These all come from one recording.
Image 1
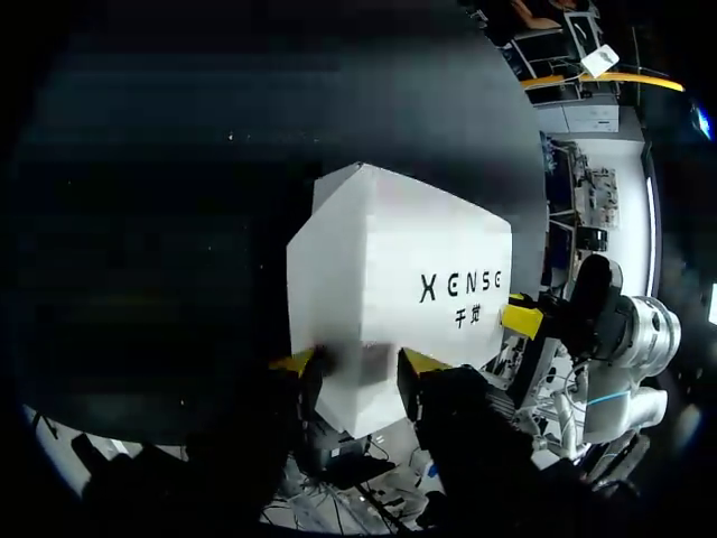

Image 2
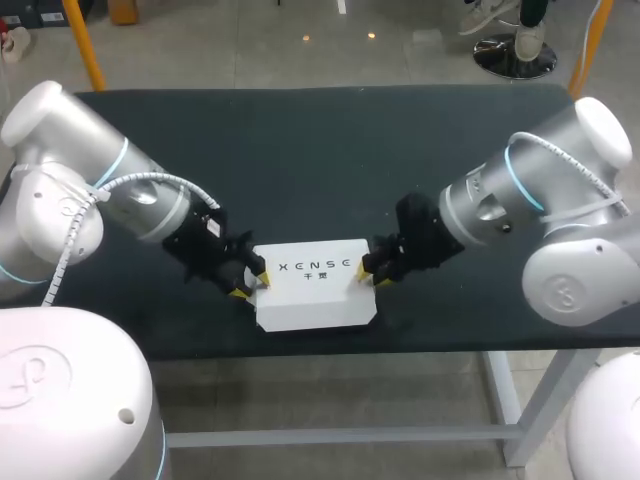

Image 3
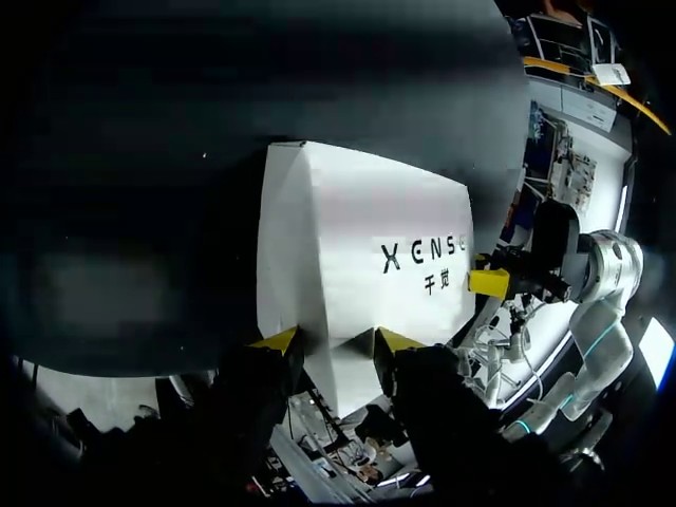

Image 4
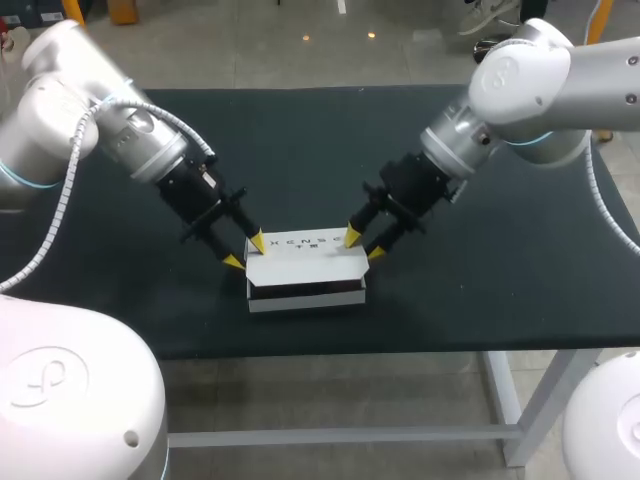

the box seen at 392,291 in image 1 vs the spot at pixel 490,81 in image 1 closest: The box seen at 392,291 in image 1.
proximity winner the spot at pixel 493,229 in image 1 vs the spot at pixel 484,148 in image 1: The spot at pixel 493,229 in image 1.
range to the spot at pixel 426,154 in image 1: 0.178m.
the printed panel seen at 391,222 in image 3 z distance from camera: 0.109m.
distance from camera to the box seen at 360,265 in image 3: 0.098m.
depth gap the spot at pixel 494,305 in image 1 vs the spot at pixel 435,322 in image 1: 0.056m.
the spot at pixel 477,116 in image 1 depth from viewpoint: 0.235m.
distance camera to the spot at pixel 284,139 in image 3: 0.122m.
